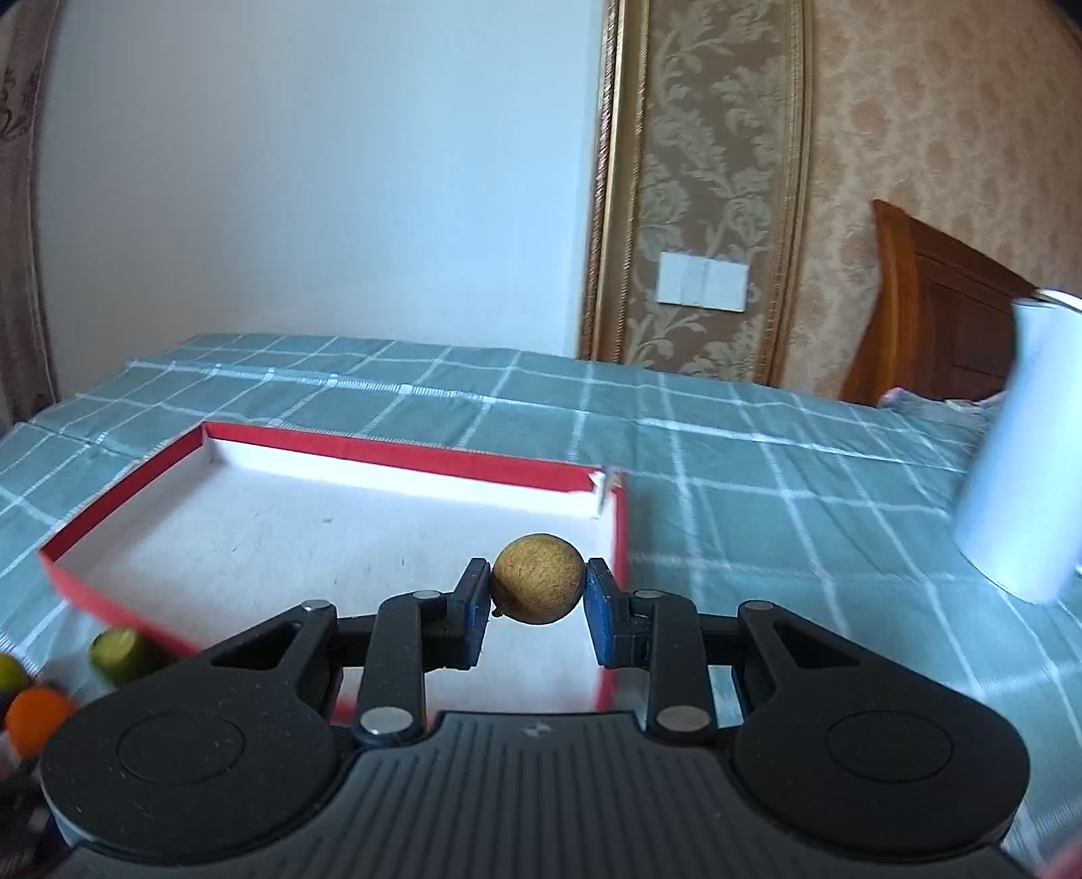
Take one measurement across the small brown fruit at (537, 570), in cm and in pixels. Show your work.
True size ≈ 2.6 cm
Edge pixels: (533, 625), (541, 532)
Size in pixels = sqrt((541 - 533)^2 + (625 - 532)^2) = 93 px
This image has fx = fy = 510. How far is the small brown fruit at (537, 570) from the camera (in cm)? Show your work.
Depth = focal length * true size / size in pixels = 510 * 2.6 / 93 = 14.3 cm
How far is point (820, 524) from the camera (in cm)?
34.0
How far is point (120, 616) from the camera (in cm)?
16.7
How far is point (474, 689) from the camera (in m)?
0.205
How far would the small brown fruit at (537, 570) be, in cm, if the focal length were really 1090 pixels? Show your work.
Depth = focal length * true size / size in pixels = 1090 * 2.6 / 93 = 30.5 cm
